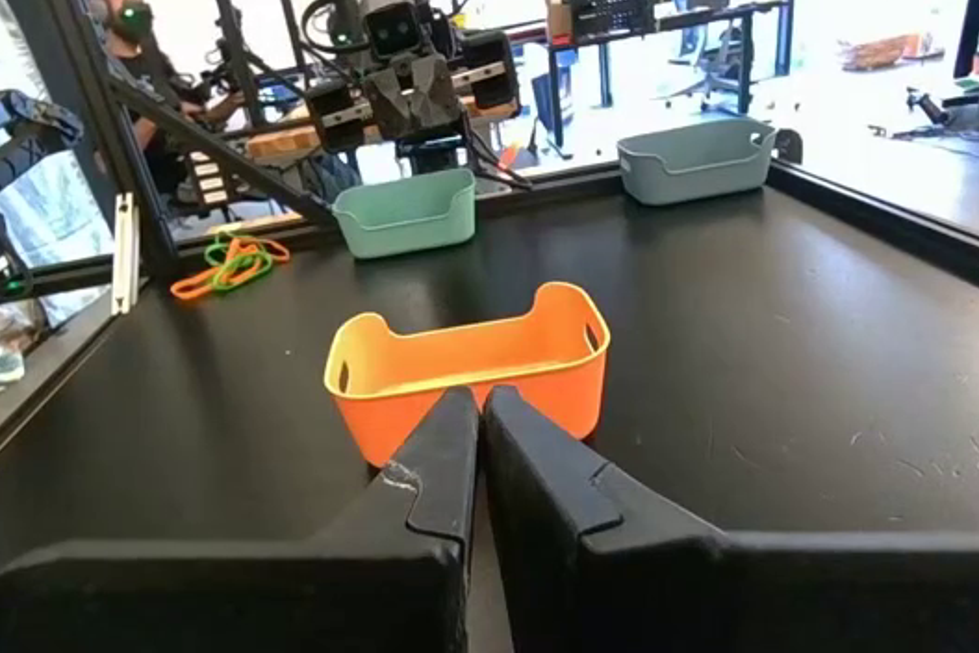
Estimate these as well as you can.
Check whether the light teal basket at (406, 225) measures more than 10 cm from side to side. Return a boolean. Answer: True
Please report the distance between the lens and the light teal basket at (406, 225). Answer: 62.6 cm
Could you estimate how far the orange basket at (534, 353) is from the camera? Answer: 39.1 cm
